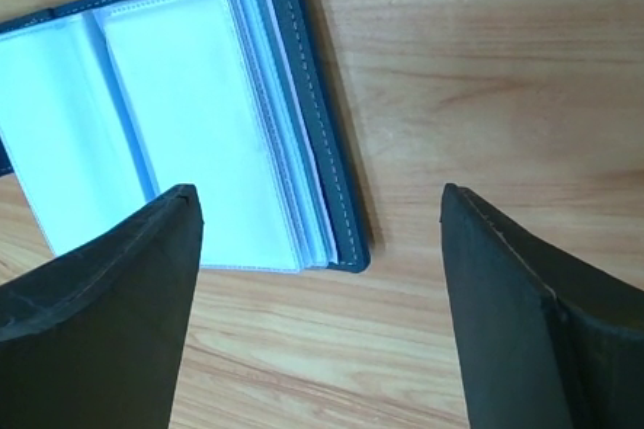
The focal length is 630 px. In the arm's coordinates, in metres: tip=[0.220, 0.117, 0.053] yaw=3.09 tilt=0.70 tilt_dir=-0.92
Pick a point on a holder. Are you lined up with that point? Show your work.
Holder: pixel (313, 202)
Where the gripper would land, going straight down: (371, 140)
Error right in the image ≈ -0.016 m
Error up in the image ≈ -0.021 m
Image right, in the arm's axes = (cos(yaw), sin(yaw)) = (cos(3.09), sin(3.09)) = (-0.999, 0.052)
Image up, in the arm's axes = (-sin(yaw), cos(yaw)) = (-0.052, -0.999)
Move = error right × image right + error up × image up = -0.016 × (-0.999, 0.052) + (-0.021) × (-0.052, -0.999) = (0.017, 0.020) m
New position = tip + move = (0.220, 0.117) + (0.017, 0.020) = (0.237, 0.137) m
Distance to move = √(0.017² + 0.020²) = 0.026 m
Lined up (within 0.02 m)? 0.026 ≥ 0.02, so no
